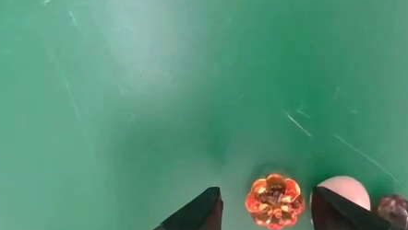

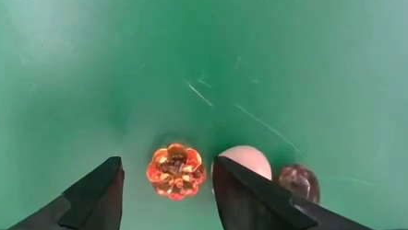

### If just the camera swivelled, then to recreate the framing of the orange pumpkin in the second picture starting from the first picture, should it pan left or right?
right

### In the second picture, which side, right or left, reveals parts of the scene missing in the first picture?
right

